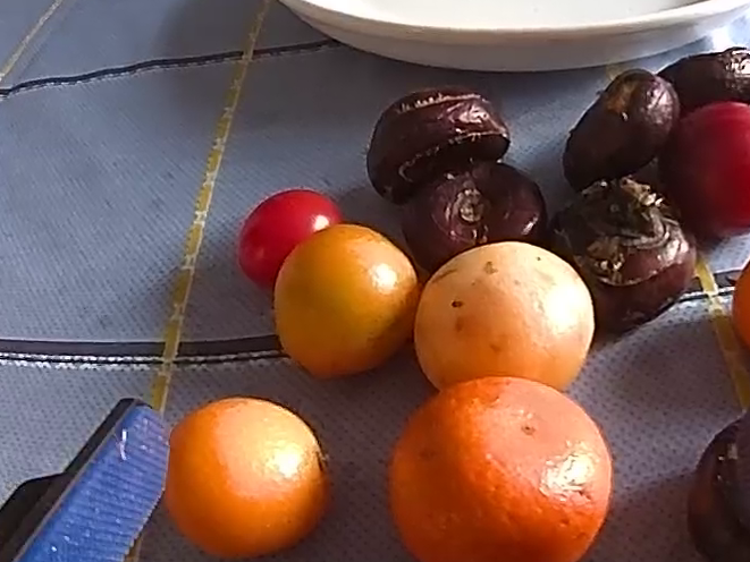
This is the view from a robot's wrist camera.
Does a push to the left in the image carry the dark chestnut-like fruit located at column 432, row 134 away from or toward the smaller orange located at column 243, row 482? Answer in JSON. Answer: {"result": "toward"}
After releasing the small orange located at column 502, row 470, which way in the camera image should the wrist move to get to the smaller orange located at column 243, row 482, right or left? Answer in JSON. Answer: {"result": "left"}
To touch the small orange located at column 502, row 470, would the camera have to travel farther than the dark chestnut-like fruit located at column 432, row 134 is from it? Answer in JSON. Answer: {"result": "no"}
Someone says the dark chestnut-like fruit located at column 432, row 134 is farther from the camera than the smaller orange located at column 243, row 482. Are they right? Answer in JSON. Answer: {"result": "yes"}
